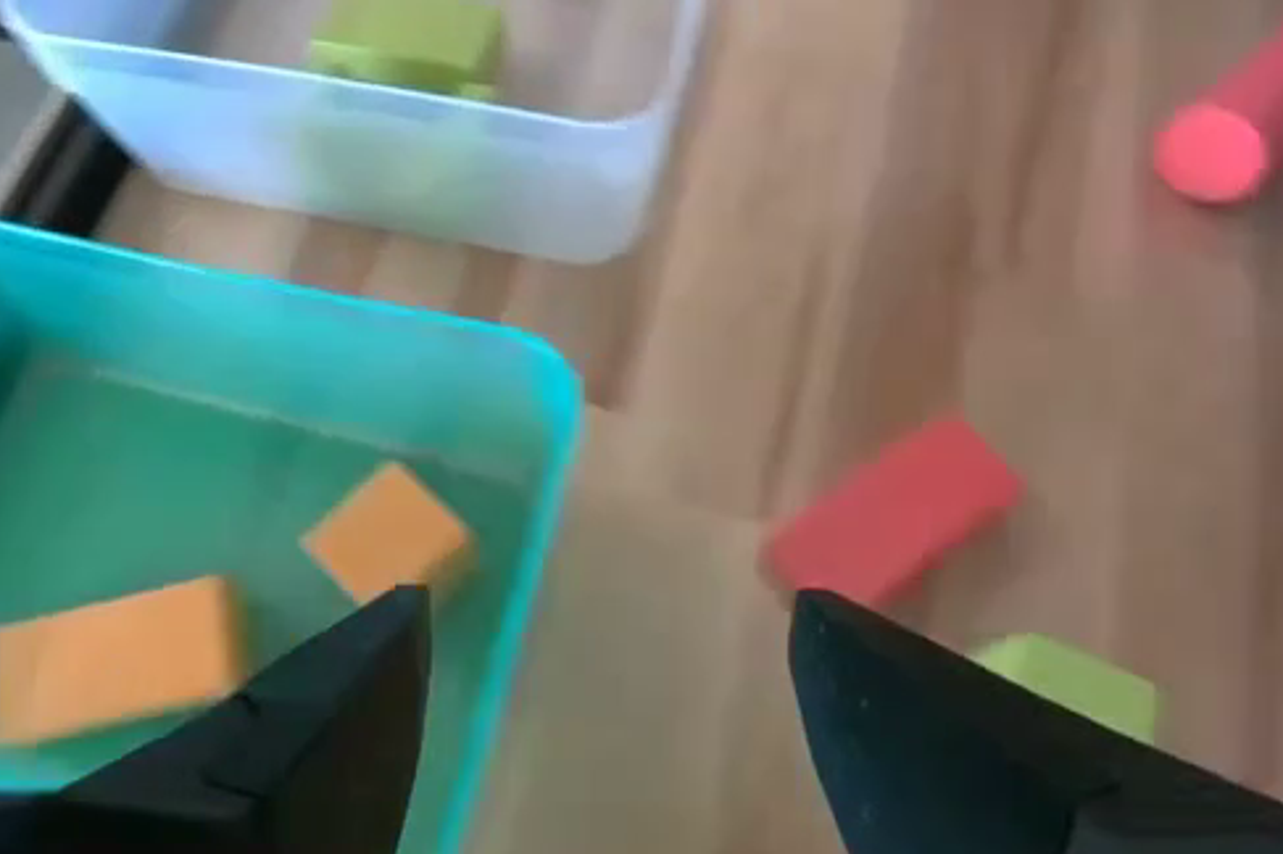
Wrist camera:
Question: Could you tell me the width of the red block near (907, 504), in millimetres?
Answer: 30 mm

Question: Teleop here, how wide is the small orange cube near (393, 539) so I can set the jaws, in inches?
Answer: 1.3 in

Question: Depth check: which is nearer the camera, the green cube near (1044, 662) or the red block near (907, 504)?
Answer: the green cube

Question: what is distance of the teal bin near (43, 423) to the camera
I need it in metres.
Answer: 0.255 m

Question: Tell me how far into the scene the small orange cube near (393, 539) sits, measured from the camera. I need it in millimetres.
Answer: 207 mm

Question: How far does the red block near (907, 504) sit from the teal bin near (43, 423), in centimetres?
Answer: 24.7 cm

